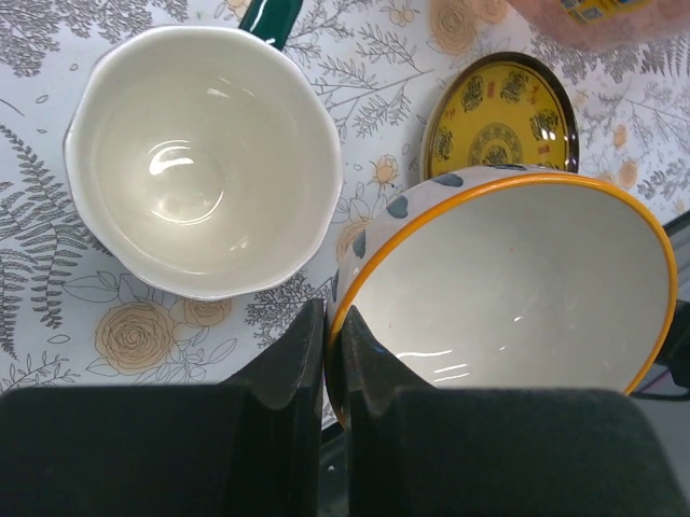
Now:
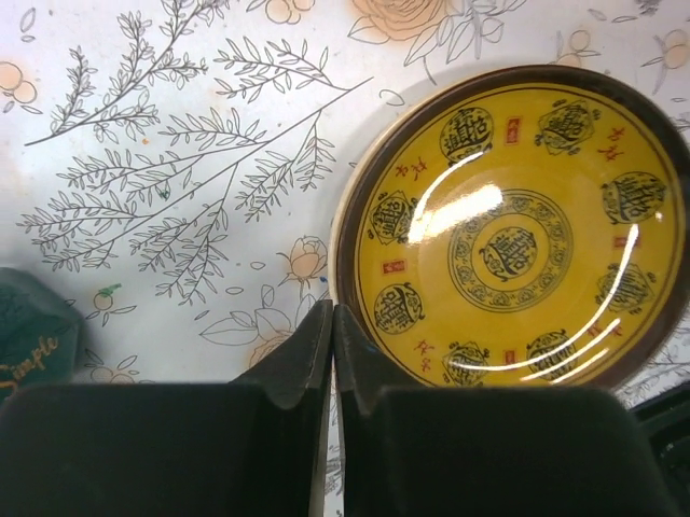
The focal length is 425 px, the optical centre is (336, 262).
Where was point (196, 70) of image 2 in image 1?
[347, 34]
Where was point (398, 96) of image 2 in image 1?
[444, 83]
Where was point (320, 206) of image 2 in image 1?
[398, 137]
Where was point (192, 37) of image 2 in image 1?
[349, 14]
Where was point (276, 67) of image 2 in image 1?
[389, 47]
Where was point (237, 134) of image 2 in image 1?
[362, 79]
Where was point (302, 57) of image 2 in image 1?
[403, 46]
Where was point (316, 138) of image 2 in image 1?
[402, 95]
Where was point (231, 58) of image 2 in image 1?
[367, 34]
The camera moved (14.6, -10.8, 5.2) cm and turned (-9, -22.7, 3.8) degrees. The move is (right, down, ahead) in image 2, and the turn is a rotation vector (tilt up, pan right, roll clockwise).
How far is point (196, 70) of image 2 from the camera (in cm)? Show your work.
Match in image 1: (347, 34)
Lens distortion: small
Without the rotation = (347, 34) rotated by (9, 22.7, -3.8) degrees = (517, -96)
Shift in x = 517 - 196 = 321 px
Pixels from centre = 517 - 336 = 181 px
Depth = (focal length × move right - pixels from centre × move ahead) / shift = (425 × 14.6 - 181 × 5.2) / 321 = (6205 - 941.2) / 321 = 5263.8 / 321 = 16.4 cm
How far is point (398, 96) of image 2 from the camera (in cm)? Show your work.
Match in image 1: (444, 83)
Lens distortion: small
Without the rotation = (444, 83) rotated by (9, 22.7, -3.8) degrees = (659, -70)
Shift in x = 659 - 398 = 261 px
Pixels from centre = 659 - 336 = 323 px
Depth = (focal length × move right - pixels from centre × move ahead) / shift = (425 × 14.6 - 323 × 5.2) / 261 = (6205 - 1679.6) / 261 = 4525.4 / 261 = 17.3 cm
